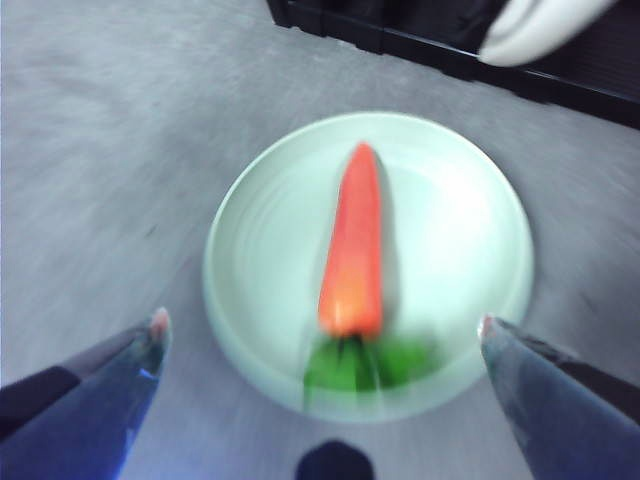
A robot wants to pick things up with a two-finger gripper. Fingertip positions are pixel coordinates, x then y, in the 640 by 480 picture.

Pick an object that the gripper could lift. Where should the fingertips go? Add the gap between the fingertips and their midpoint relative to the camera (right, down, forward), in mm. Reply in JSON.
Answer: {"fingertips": [[313, 269], [402, 233]], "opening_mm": 62, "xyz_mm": [19, 9, 291]}

